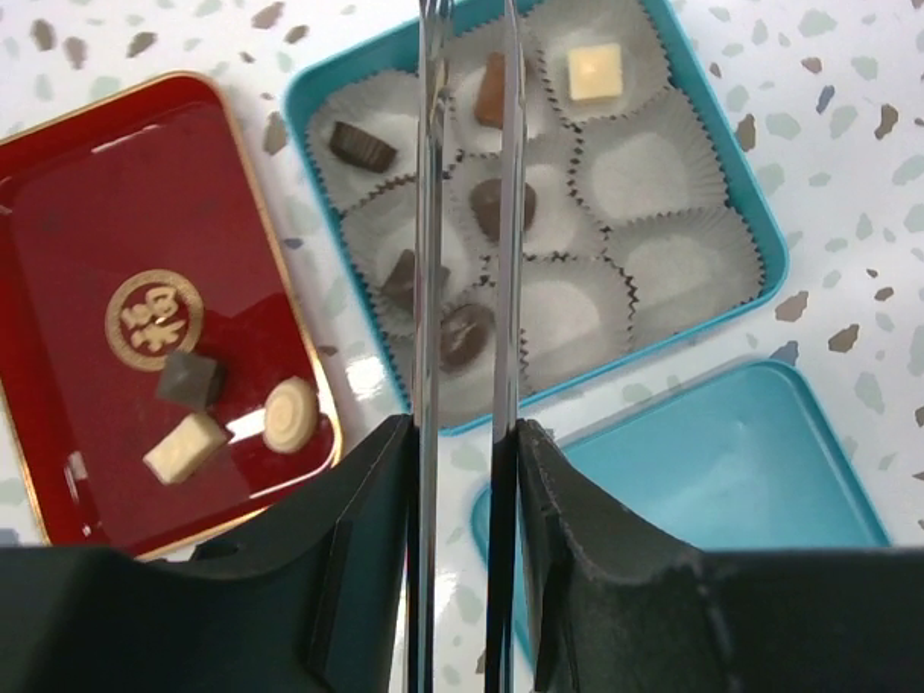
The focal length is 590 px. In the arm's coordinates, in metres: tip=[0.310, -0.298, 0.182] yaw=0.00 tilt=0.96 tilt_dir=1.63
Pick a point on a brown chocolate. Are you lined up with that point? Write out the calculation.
Brown chocolate: at (353, 145)
Spot straight below the gripper: (502, 415)
Offset right in the picture: about -0.076 m
Offset up in the picture: about 0.138 m
Picture right, in the arm's axes = (cos(yaw), sin(yaw)) = (cos(0.00), sin(0.00)) = (1.000, 0.000)
Picture up, in the arm's axes = (-sin(yaw), cos(yaw)) = (0.000, 1.000)
Move = offset right * picture right + offset up * picture up = -0.076 * (1.000, 0.000) + 0.138 * (0.000, 1.000) = (-0.076, 0.138) m
Target = tip + move = (0.310, -0.298) + (-0.076, 0.138) = (0.234, -0.160) m
Distance to move = sqrt((-0.076)^2 + 0.138^2) = 0.158 m
Lined up (within 0.02 m)? 0.158 >= 0.02, so no
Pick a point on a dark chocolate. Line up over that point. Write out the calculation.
Dark chocolate: at (190, 382)
Spot straight below the gripper: (502, 415)
Offset right in the picture: about -0.159 m
Offset up in the picture: about 0.016 m
Picture right, in the arm's axes = (cos(yaw), sin(yaw)) = (cos(0.00), sin(0.00)) = (1.000, 0.000)
Picture up, in the arm's axes = (-sin(yaw), cos(yaw)) = (0.000, 1.000)
Move = offset right * picture right + offset up * picture up = -0.159 * (1.000, 0.000) + 0.016 * (0.000, 1.000) = (-0.159, 0.016) m
Target = tip + move = (0.310, -0.298) + (-0.159, 0.016) = (0.151, -0.282) m
Distance to move = sqrt((-0.159)^2 + 0.016^2) = 0.160 m
Lined up already (within 0.02 m)? 0.160 >= 0.02, so no
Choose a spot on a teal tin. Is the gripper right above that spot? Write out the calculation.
Teal tin: at (392, 50)
Spot straight below the gripper: (502, 415)
Offset right in the picture: about -0.052 m
Offset up in the picture: about 0.179 m
Picture right, in the arm's axes = (cos(yaw), sin(yaw)) = (cos(0.00), sin(0.00)) = (1.000, 0.000)
Picture up, in the arm's axes = (-sin(yaw), cos(yaw)) = (0.000, 1.000)
Move = offset right * picture right + offset up * picture up = -0.052 * (1.000, 0.000) + 0.179 * (0.000, 1.000) = (-0.052, 0.179) m
Target = tip + move = (0.310, -0.298) + (-0.052, 0.179) = (0.258, -0.119) m
Distance to move = sqrt((-0.052)^2 + 0.179^2) = 0.186 m
Lined up (within 0.02 m)? 0.186 >= 0.02, so no
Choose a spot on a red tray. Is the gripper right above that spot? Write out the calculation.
Red tray: at (129, 198)
Spot straight below the gripper: (502, 415)
Offset right in the picture: about -0.213 m
Offset up in the picture: about 0.121 m
Picture right, in the arm's axes = (cos(yaw), sin(yaw)) = (cos(0.00), sin(0.00)) = (1.000, 0.000)
Picture up, in the arm's axes = (-sin(yaw), cos(yaw)) = (0.000, 1.000)
Move = offset right * picture right + offset up * picture up = -0.213 * (1.000, 0.000) + 0.121 * (0.000, 1.000) = (-0.213, 0.121) m
Target = tip + move = (0.310, -0.298) + (-0.213, 0.121) = (0.097, -0.177) m
Distance to move = sqrt((-0.213)^2 + 0.121^2) = 0.245 m
Lined up (within 0.02 m)? 0.245 >= 0.02, so no
